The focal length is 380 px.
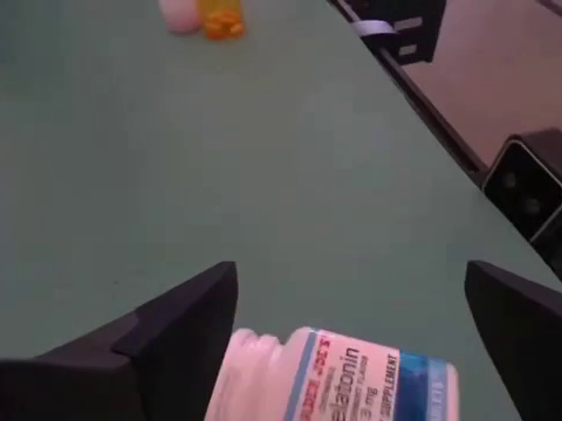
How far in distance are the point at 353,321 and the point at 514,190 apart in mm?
108

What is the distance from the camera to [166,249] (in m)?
0.221

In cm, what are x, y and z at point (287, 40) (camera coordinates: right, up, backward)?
(0.6, 15.3, -34.2)

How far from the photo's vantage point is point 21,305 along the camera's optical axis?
8.29 inches

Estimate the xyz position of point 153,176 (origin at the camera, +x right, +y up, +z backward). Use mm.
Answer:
(-83, 23, -258)

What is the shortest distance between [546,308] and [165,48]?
14.22 inches

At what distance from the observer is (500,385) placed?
158 mm

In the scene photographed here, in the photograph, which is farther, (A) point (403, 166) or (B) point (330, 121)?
(B) point (330, 121)

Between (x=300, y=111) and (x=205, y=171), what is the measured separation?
8.4 cm

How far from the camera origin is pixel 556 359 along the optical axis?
0.066 meters

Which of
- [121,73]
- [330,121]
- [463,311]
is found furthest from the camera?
[121,73]

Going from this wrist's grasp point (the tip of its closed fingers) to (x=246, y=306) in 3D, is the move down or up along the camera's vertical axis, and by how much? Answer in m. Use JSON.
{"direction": "down", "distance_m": 0.029}

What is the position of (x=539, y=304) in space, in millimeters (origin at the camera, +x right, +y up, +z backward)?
(52, -19, -71)

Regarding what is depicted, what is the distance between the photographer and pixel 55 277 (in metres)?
0.219

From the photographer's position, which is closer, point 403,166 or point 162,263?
point 162,263

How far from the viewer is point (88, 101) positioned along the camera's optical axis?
314 millimetres

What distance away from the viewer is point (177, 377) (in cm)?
7.4

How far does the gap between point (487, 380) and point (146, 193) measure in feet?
0.709

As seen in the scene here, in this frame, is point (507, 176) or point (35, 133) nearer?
point (507, 176)

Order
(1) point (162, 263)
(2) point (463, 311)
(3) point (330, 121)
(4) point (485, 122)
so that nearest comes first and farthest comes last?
(2) point (463, 311)
(1) point (162, 263)
(3) point (330, 121)
(4) point (485, 122)

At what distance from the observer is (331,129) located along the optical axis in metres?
0.267

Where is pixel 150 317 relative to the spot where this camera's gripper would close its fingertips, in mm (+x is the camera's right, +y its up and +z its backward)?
(-46, 0, 33)

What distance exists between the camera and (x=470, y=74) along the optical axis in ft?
5.034

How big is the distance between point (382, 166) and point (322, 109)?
0.071 m

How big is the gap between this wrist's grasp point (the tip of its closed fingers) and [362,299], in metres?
0.089

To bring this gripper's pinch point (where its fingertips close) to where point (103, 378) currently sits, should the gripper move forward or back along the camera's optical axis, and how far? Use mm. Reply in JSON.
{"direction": "back", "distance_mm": 53}
